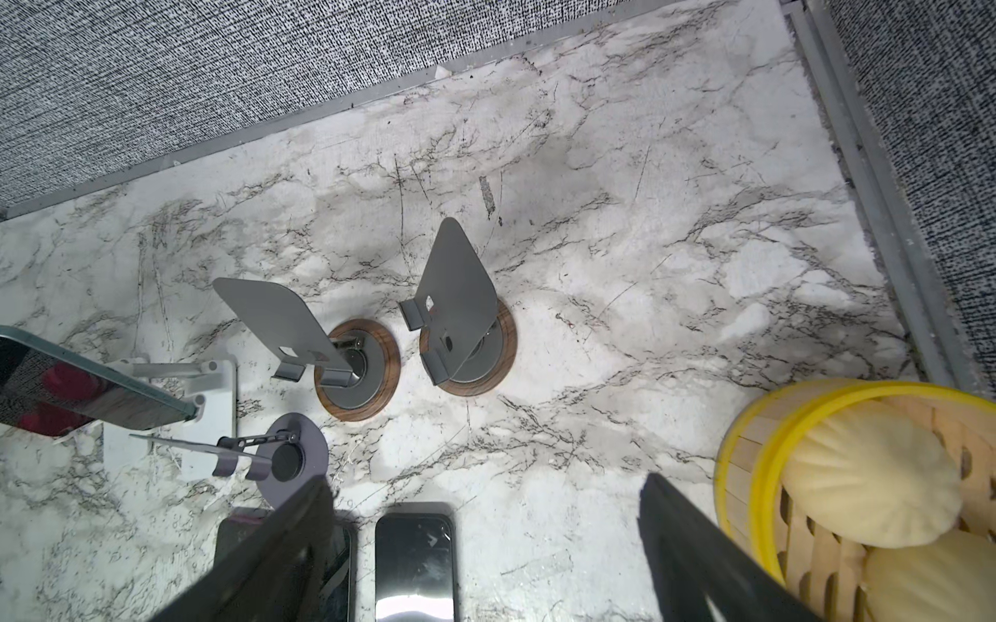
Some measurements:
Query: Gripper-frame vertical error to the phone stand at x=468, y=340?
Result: The gripper should go 3.3 centimetres down.
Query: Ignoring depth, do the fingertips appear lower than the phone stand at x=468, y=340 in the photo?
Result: Yes.
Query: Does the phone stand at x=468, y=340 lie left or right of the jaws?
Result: Looks like left.
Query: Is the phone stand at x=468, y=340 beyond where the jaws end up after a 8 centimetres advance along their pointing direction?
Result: Yes.
